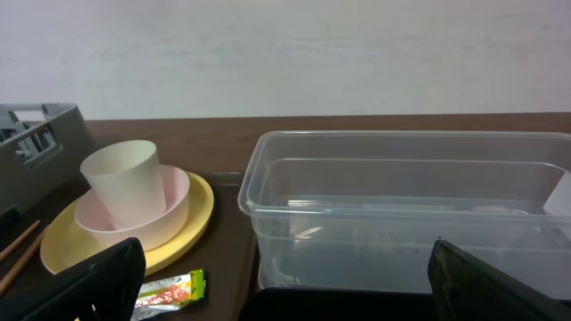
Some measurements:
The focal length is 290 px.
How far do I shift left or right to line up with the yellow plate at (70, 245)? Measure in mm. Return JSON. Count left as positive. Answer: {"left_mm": 235}
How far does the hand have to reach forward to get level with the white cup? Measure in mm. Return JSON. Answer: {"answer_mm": 180}
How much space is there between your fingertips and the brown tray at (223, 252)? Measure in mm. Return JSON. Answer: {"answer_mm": 230}
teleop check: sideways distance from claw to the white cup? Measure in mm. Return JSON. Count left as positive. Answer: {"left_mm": 164}
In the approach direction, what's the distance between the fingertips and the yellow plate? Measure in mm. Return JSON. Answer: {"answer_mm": 174}
